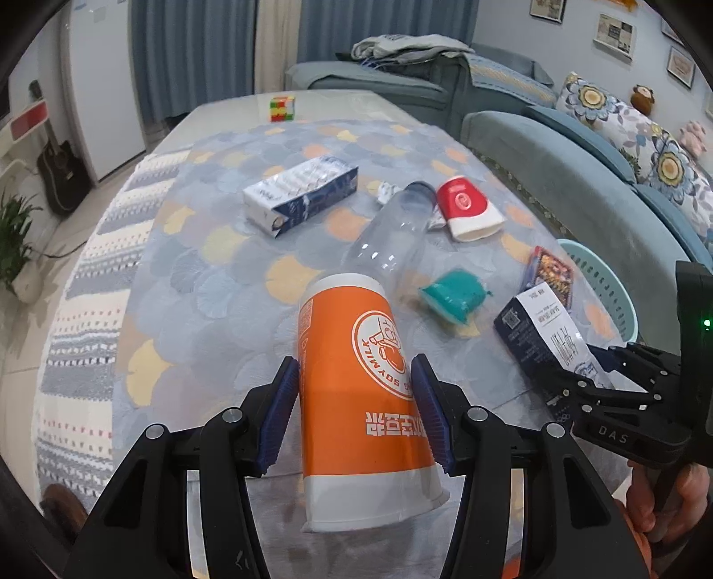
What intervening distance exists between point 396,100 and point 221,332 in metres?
1.297

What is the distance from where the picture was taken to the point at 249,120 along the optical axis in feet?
1.786

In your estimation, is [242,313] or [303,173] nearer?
[242,313]

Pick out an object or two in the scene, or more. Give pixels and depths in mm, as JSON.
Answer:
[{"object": "orange paper cup", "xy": [361, 401], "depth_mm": 99}, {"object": "blue-and-white carton", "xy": [303, 196], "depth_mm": 265}]

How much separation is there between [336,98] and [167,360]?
893 mm

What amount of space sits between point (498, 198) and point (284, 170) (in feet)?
1.082

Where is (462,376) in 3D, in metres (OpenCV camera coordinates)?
(0.080, 0.062, 0.191)

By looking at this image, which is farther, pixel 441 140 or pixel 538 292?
pixel 441 140

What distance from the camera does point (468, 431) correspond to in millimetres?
69

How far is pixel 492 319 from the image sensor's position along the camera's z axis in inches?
8.92

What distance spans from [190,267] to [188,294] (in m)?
0.033

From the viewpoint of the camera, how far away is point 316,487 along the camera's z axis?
76 mm

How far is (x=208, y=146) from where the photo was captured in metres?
0.421

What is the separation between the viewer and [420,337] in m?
0.210

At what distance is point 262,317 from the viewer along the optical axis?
8.22 inches

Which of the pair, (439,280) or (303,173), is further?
(303,173)

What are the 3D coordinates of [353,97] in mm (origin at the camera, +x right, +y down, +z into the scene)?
(-12, -670, 757)

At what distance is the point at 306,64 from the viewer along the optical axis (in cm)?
126.6
